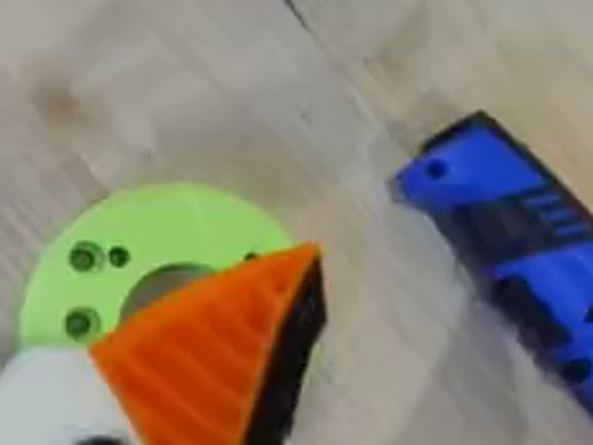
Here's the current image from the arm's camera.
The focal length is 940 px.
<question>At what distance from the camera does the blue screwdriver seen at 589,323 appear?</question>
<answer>32 cm.</answer>
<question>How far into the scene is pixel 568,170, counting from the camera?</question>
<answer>38 cm.</answer>
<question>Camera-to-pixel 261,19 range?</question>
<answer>34 cm.</answer>
